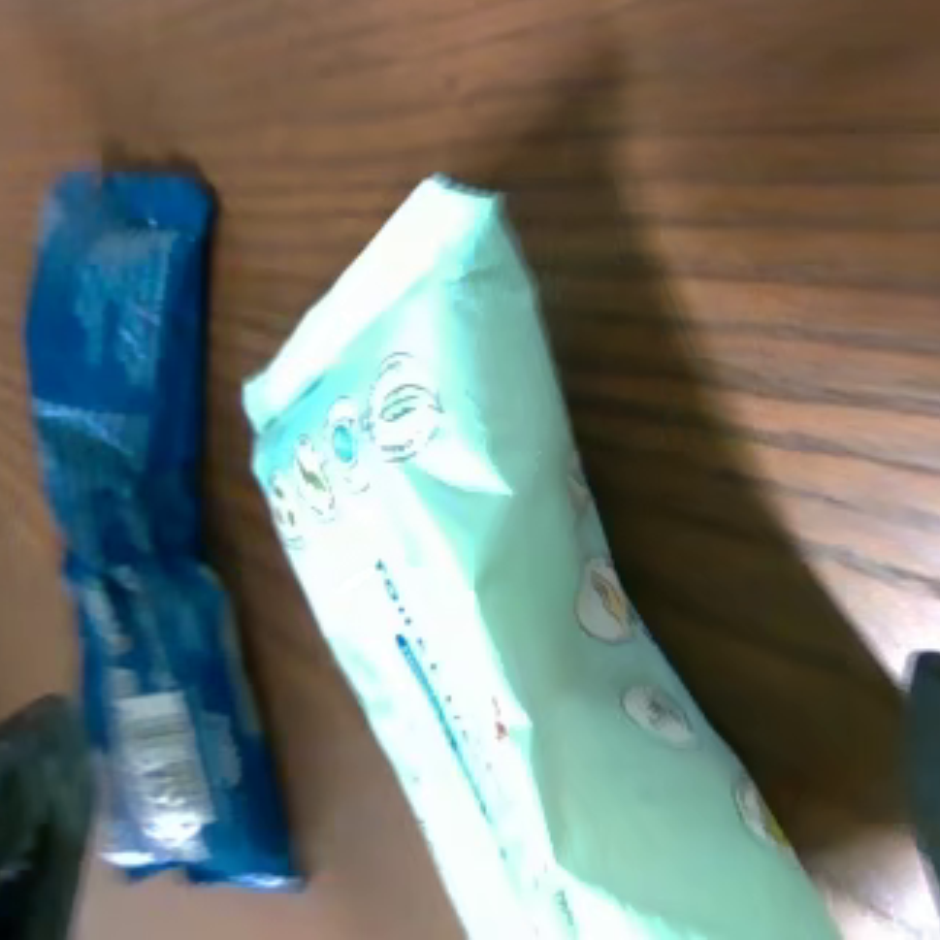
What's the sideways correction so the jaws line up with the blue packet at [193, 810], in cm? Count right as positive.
-6.6
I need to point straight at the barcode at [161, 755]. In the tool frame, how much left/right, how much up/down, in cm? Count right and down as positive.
[-7.2, 9.5]
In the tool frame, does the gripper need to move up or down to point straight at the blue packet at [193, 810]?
down
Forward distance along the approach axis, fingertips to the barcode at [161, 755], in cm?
9.6
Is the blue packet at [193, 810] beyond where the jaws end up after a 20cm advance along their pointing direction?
No.
